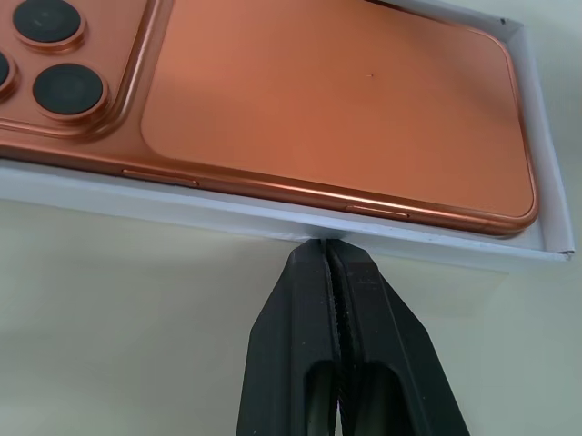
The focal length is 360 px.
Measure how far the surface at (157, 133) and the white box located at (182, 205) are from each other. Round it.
2 centimetres
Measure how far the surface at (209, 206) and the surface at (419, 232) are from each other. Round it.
5 centimetres
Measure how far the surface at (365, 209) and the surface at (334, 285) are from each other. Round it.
3 centimetres
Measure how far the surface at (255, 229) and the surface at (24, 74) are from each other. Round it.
7 centimetres
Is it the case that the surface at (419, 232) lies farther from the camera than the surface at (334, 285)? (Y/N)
Y
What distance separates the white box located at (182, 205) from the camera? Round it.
9 centimetres
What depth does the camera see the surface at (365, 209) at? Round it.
9 centimetres
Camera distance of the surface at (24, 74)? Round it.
8 centimetres
